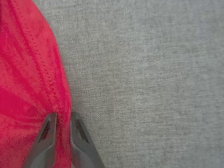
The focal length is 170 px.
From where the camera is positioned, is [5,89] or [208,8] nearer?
[5,89]

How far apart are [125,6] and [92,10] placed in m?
0.02

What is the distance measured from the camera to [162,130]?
101mm

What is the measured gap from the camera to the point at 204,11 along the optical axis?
116mm

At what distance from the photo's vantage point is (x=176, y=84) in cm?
10.6

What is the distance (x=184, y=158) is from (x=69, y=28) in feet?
0.33

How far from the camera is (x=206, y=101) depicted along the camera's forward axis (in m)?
0.11

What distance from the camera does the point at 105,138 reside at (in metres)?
0.10

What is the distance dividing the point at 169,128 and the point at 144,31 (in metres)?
0.06

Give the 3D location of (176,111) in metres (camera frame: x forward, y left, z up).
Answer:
(0.104, -0.035, -0.016)

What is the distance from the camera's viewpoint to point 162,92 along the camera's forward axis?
10.5 centimetres

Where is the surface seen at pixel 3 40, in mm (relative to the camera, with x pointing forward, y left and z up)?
(99, 67, 29)

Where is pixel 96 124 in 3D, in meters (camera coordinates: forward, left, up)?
(0.098, 0.008, -0.023)

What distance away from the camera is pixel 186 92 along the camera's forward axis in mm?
106

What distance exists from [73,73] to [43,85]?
0.02 metres

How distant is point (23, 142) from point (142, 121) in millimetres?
71

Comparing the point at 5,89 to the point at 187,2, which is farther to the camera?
the point at 187,2

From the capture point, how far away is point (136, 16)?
0.366ft

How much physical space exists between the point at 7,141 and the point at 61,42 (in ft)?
0.23

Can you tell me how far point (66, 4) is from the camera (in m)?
0.11
